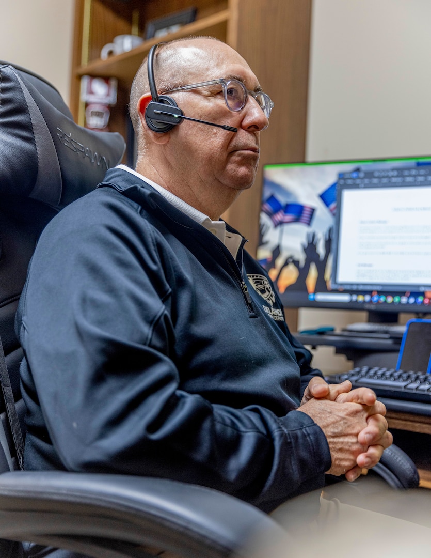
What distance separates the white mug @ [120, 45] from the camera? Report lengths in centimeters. Around 225.9 cm.
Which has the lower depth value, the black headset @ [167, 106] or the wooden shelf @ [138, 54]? The black headset.
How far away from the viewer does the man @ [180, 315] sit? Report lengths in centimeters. I'd say 120.3 cm.
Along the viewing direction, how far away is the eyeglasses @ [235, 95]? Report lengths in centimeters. It's 138.6 cm away.
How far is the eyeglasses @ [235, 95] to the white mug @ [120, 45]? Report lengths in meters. I'd say 0.971 m.
